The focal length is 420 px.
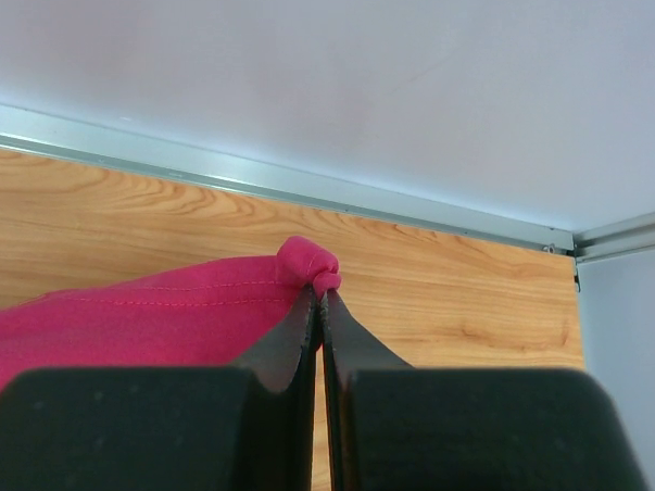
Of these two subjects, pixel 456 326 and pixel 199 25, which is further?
pixel 456 326

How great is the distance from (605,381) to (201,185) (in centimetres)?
47.2

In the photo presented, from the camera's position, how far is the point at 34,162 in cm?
25.7

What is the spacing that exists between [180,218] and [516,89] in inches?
8.91

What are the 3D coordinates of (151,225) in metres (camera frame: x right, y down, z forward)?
(-0.117, -0.013, 0.278)

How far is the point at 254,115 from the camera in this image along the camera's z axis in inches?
10.70

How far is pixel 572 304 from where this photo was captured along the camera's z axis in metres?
0.44

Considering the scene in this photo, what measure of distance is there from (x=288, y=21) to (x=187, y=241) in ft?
0.52

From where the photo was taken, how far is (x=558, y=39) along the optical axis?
0.20 metres

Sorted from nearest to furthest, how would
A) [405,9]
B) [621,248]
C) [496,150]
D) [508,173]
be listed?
[405,9], [496,150], [508,173], [621,248]

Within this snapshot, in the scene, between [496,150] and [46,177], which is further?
[496,150]

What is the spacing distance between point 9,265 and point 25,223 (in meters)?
0.03

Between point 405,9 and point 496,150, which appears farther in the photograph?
point 496,150

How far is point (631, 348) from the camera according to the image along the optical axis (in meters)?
0.45

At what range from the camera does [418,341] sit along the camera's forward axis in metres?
0.35

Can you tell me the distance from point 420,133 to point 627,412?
387 mm

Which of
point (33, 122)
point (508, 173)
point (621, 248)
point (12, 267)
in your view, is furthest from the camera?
point (621, 248)

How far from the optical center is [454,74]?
0.755ft

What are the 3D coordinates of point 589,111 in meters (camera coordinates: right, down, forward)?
(0.162, -0.083, 0.259)

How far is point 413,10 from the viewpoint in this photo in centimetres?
18.9

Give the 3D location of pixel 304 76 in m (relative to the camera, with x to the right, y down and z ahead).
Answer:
(-0.013, -0.094, 0.234)

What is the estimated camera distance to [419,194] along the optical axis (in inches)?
15.59

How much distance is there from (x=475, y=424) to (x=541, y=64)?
0.24m
